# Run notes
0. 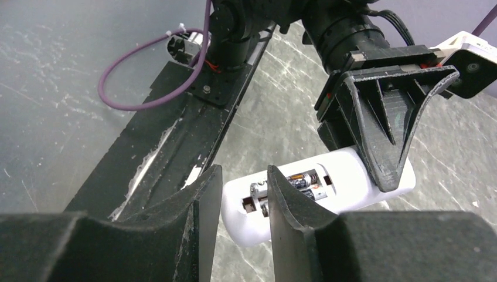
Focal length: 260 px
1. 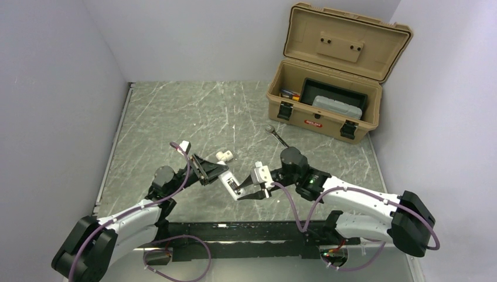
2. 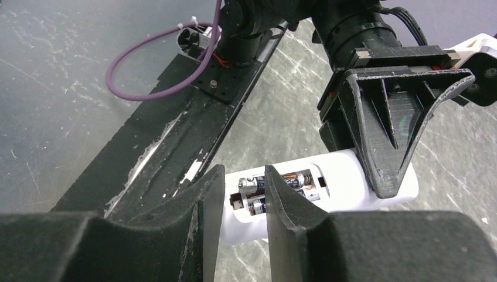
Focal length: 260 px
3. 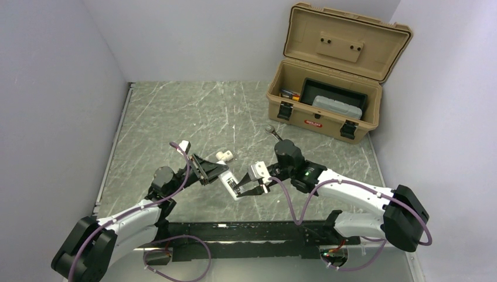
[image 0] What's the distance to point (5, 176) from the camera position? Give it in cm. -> 28.3 cm
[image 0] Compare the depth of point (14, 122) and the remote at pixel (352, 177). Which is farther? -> point (14, 122)
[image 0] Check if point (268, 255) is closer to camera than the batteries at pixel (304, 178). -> no
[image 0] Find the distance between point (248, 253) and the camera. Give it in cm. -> 30.5 cm
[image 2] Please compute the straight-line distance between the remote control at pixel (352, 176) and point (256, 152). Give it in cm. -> 21.5 cm
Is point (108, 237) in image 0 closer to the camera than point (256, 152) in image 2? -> yes
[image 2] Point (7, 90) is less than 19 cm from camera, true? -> no
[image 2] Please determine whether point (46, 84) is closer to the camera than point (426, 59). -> no
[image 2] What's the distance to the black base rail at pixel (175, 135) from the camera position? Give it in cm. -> 35.0 cm
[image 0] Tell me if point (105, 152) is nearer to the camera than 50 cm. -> yes
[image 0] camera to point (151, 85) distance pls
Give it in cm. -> 38.5 cm
